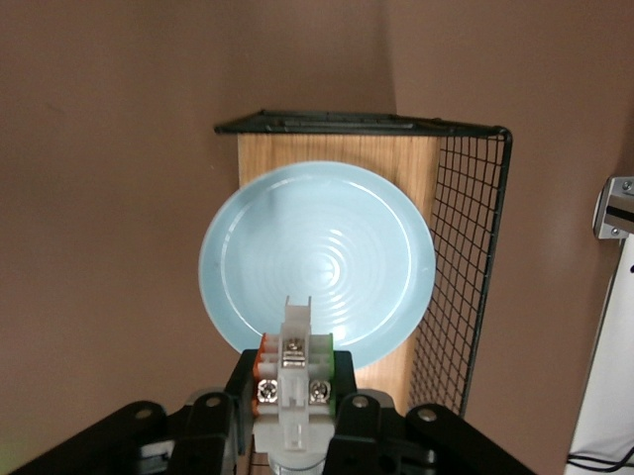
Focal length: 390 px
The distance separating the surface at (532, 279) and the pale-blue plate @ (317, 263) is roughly 35 centimetres.
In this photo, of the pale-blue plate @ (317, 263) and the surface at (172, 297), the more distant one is the surface at (172, 297).
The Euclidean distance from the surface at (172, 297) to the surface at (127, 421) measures 41 centimetres.
